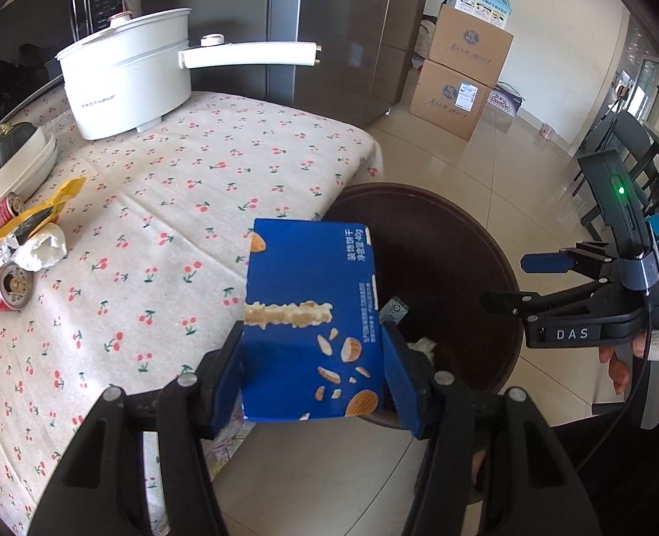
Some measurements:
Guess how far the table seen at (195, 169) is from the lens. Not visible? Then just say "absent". The depth of the table seen at (195, 169) is 0.238 meters.
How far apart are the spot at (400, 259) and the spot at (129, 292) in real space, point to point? The real-world distance between the spot at (400, 259) and the spot at (129, 292) is approximately 0.339 meters.
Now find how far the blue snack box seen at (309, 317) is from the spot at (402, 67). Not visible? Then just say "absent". The straight-line distance between the spot at (402, 67) and the blue snack box seen at (309, 317) is 1.178 meters.
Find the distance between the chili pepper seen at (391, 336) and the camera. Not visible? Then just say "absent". absent
